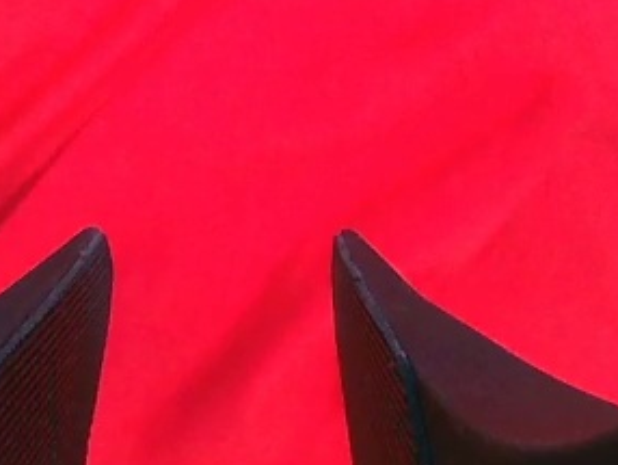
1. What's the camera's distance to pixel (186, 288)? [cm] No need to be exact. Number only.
27
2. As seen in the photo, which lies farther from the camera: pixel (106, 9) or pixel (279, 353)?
pixel (279, 353)
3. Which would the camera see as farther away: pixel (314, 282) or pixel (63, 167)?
pixel (314, 282)
